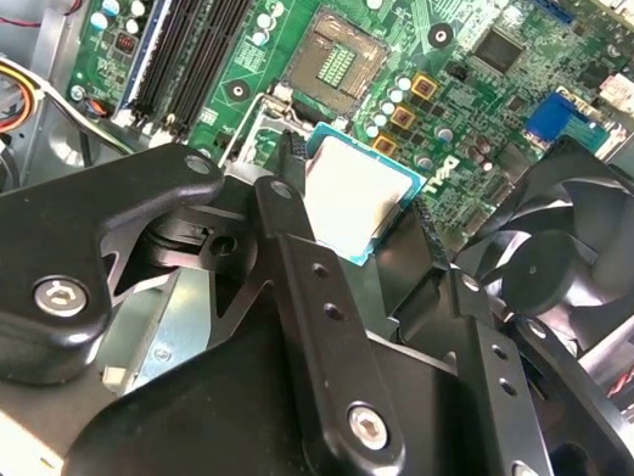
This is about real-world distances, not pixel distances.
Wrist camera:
Give an estimate of the distance between point (x=175, y=219) and point (x=297, y=304).
4.0 cm
Find the distance between point (x=224, y=128) and the camera.
26.2 cm
i need the depth for point (x=195, y=46)
23.3 cm
If you measured from the camera, would point (x=435, y=155) or point (x=376, y=9) be closer?
Point (x=376, y=9)
i need the depth for point (x=175, y=219)
10.3 cm
I want to know how far point (x=214, y=82) is from the camera.
24.8 cm
Estimate the distance between the camera and point (x=297, y=304).
7.8 cm
How much is the distance from point (x=195, y=46) to point (x=376, y=9)?
9.0 cm
